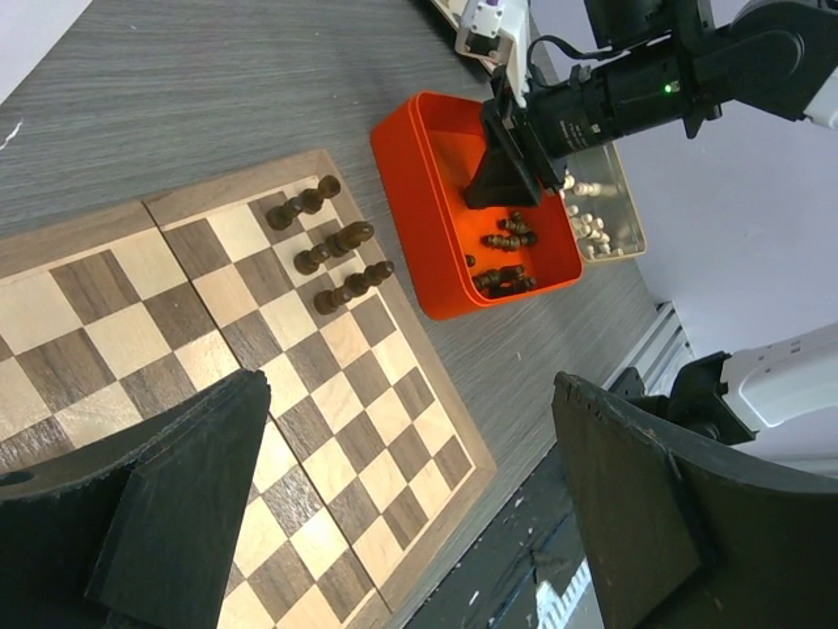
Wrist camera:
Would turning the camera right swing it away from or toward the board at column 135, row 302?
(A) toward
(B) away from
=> (B)
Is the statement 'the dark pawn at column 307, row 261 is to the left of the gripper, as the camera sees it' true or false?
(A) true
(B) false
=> (A)
